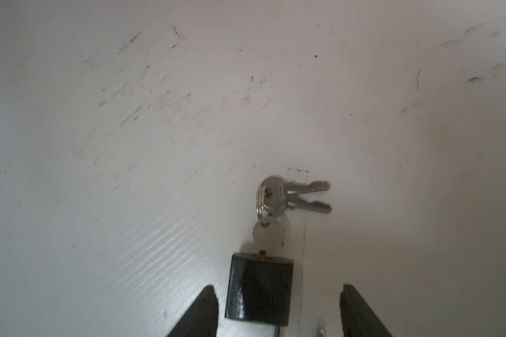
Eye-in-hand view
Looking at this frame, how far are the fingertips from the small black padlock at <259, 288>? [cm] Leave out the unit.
2
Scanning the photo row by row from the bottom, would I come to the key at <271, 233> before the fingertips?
no
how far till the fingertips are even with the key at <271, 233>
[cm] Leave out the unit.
4
